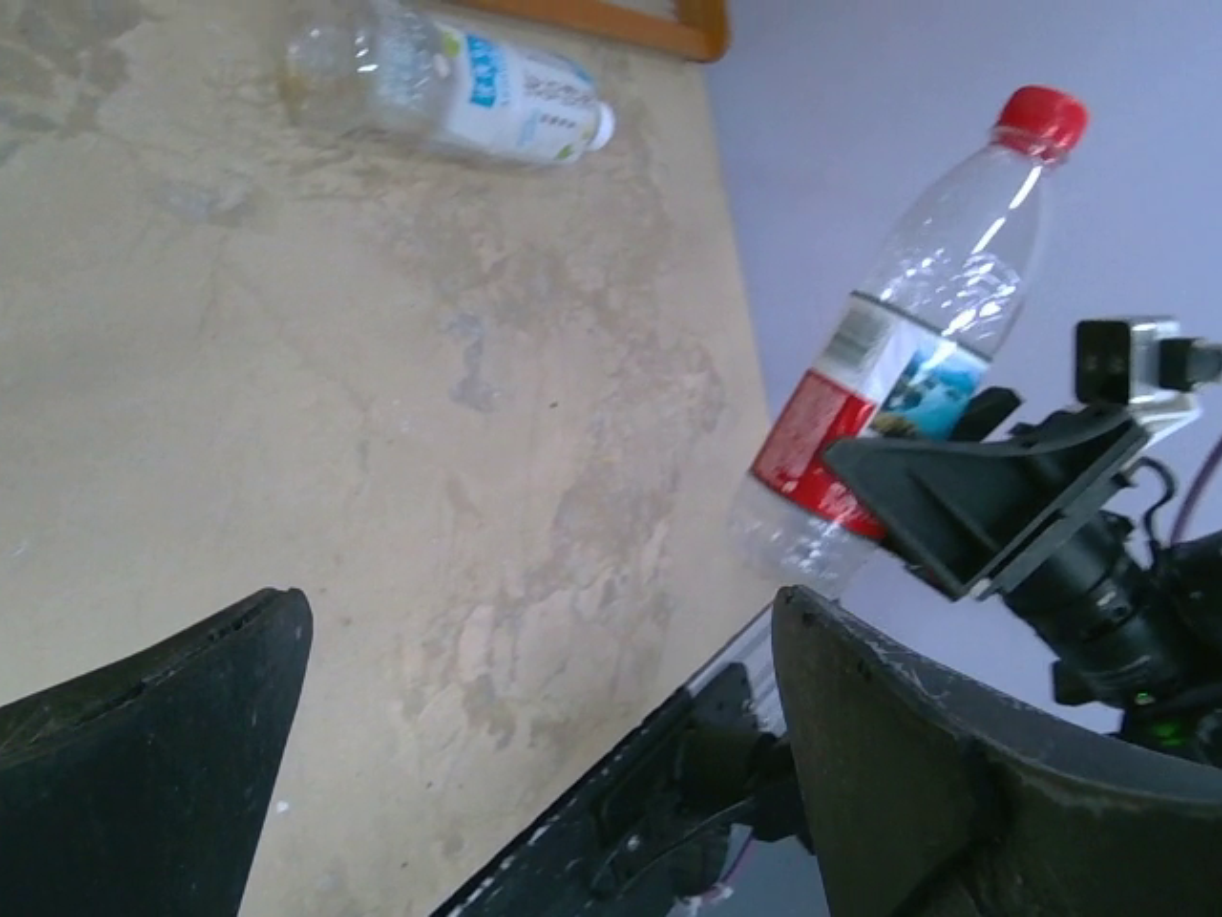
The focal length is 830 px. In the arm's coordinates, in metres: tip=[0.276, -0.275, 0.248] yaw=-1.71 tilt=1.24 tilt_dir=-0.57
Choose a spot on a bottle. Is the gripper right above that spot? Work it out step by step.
Bottle: at (934, 306)
Spot straight below the gripper: (49, 610)
Gap right in the picture ≈ 0.218 m
Gap up in the picture ≈ 0.120 m
Picture right, in the arm's axes = (cos(yaw), sin(yaw)) = (cos(-1.71), sin(-1.71)) = (-0.139, -0.990)
Picture up, in the arm's axes = (-sin(yaw), cos(yaw)) = (0.990, -0.139)
Move = gap right · picture right + gap up · picture up = 0.218 · (-0.139, -0.990) + 0.120 · (0.990, -0.139) = (0.088, -0.232) m
Goal = tip + move = (0.276, -0.275) + (0.088, -0.232) = (0.364, -0.507) m
Length of the move = √(0.088² + (-0.232)²) = 0.248 m
Lined up (within 0.02 m)? 0.248 ≥ 0.02, so no
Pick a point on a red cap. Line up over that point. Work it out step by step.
Red cap: at (1041, 123)
Spot straight below the gripper: (49, 610)
Gap right in the picture ≈ 0.227 m
Gap up in the picture ≈ 0.189 m
Picture right, in the arm's axes = (cos(yaw), sin(yaw)) = (cos(-1.71), sin(-1.71)) = (-0.139, -0.990)
Picture up, in the arm's axes = (-sin(yaw), cos(yaw)) = (0.990, -0.139)
Move = gap right · picture right + gap up · picture up = 0.227 · (-0.139, -0.990) + 0.189 · (0.990, -0.139) = (0.156, -0.251) m
Goal = tip + move = (0.276, -0.275) + (0.156, -0.251) = (0.432, -0.526) m
Length of the move = √(0.156² + (-0.251)²) = 0.296 m
Lined up to begin with (within 0.02 m)? 0.296 ≥ 0.02, so no
